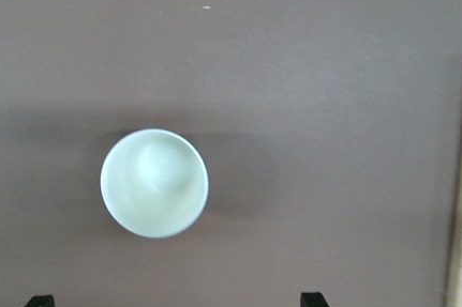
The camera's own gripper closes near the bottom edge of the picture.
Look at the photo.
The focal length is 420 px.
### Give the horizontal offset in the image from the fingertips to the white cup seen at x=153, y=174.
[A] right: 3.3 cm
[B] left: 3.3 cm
B

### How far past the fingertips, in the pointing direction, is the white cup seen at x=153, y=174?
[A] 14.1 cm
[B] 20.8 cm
B

